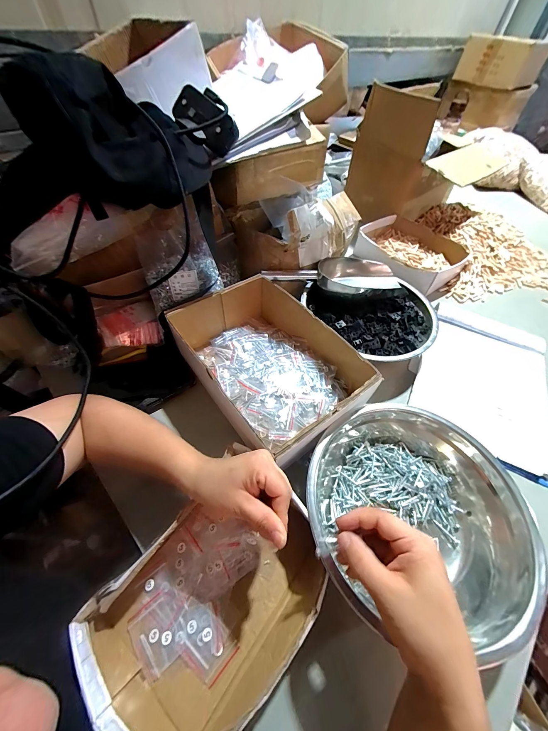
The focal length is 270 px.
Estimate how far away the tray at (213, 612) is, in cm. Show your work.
Edge pixels: (76, 615), (318, 615)
Physical size ≈ 25.1 cm
Size in pixels = 318 - 76 = 242 px
Distance from the camera = focal length · physical size / size in pixels = 270 · 25.1 / 242 = 28.0 cm
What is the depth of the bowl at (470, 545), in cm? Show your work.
Edge pixels: (386, 404), (386, 638)
Physical size ≈ 29.9 cm
Size in pixels = 638 - 404 = 234 px
Distance from the camera = focal length · physical size / size in pixels = 270 · 29.9 / 234 = 34.5 cm
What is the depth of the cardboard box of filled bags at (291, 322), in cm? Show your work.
Edge pixels: (184, 305), (303, 454)
Physical size ≈ 31.3 cm
Size in pixels = √((303 - 184)² + (454 - 305)²) = 191 px
Distance from the camera = focal length · physical size / size in pixels = 270 · 31.3 / 191 = 44.2 cm
